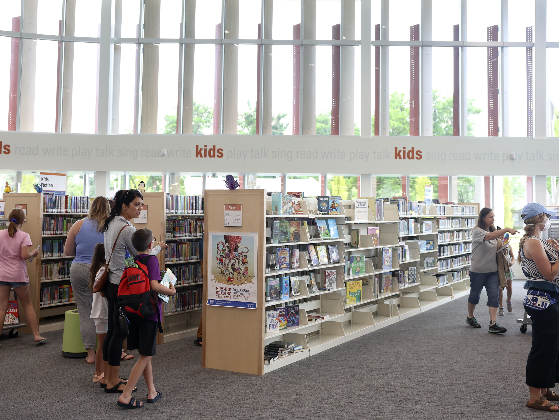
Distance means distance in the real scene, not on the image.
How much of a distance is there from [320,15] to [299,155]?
424cm

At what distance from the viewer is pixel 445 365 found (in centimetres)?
504

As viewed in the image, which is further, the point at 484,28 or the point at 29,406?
the point at 484,28

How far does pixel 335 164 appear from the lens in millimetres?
11876

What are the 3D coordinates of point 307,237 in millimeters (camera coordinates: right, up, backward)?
(335, -331, -5516)

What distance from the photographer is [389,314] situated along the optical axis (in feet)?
24.4

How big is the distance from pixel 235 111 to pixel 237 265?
28.2ft

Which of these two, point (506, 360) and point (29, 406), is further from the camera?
point (506, 360)

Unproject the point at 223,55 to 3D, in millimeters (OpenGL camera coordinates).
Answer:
(-1536, 4237, -12751)

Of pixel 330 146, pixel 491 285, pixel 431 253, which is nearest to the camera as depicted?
pixel 491 285

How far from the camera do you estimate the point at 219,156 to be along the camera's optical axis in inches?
464

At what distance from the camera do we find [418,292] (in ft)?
28.9

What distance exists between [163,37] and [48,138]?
13.2 feet

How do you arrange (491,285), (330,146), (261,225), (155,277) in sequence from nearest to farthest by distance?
(155,277)
(261,225)
(491,285)
(330,146)

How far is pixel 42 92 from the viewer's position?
489 inches

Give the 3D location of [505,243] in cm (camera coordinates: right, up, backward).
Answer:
(338, -51, -692)

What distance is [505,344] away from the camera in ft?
19.4

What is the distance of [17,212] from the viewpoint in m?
5.62

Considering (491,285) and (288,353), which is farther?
(491,285)

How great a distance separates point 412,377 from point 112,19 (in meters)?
11.9

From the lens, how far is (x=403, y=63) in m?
12.9

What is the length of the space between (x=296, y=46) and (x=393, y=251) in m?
7.54

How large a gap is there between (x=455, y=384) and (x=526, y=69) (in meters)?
11.1
